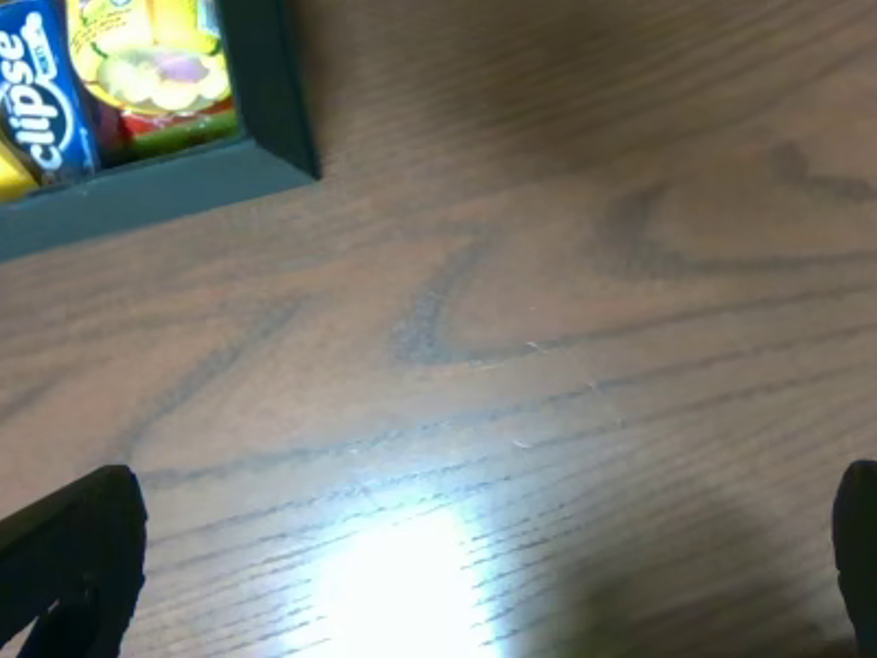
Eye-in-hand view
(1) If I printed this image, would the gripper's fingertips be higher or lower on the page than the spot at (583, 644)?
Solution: Higher.
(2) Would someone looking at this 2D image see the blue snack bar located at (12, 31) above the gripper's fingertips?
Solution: Yes.
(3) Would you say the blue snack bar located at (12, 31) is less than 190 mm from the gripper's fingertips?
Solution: No.
